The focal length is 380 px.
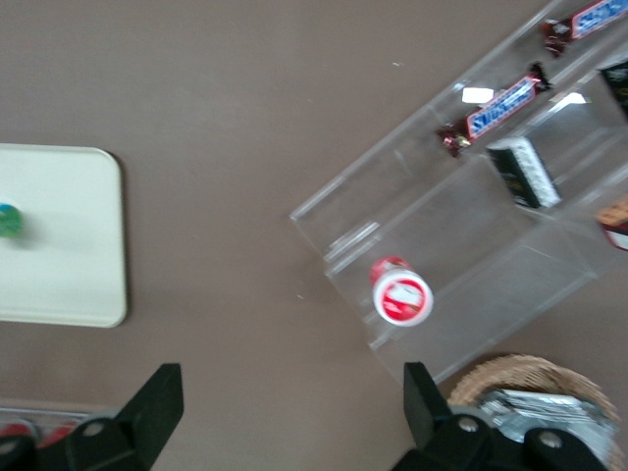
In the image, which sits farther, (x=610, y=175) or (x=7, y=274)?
(x=7, y=274)

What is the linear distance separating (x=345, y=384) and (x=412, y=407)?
19.08 inches

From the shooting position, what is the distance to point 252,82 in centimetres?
51.0

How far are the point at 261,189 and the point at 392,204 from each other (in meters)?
0.184

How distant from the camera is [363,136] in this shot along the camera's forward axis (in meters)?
0.515

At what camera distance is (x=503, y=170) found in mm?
404

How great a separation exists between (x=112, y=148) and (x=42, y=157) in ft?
0.342

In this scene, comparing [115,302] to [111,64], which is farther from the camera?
[115,302]

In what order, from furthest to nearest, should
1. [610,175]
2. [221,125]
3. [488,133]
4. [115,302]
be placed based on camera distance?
[115,302] → [221,125] → [488,133] → [610,175]

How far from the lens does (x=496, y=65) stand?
1.607 feet

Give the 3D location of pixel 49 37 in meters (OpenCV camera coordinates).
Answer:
(-0.368, -0.271, 0.512)

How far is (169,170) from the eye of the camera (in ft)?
1.756

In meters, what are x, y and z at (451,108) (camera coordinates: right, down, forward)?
(0.178, -0.170, 0.502)

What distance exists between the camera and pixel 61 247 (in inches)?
22.04

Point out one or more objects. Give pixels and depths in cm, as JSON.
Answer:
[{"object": "tray", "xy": [70, 255], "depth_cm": 56.1}, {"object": "gum", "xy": [8, 220], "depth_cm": 53.6}]

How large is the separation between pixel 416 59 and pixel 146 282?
0.496m

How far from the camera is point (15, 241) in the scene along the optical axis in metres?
0.561

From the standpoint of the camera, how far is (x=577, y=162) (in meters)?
0.486
